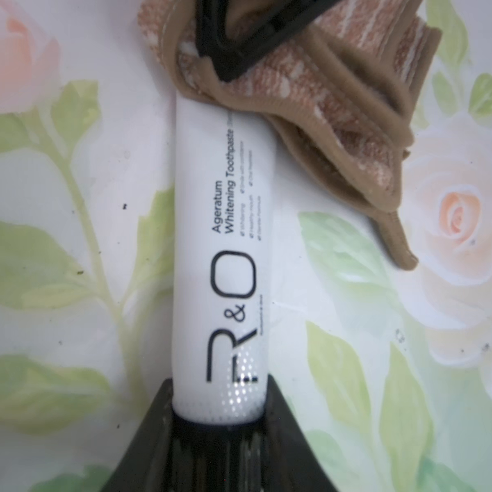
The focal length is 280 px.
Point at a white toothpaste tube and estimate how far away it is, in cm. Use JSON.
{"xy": [226, 142], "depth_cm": 9.6}
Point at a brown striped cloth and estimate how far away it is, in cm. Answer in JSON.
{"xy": [336, 84], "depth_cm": 9.7}
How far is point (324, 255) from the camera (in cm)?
11.8
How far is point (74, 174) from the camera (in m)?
0.100
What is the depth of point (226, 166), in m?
0.093
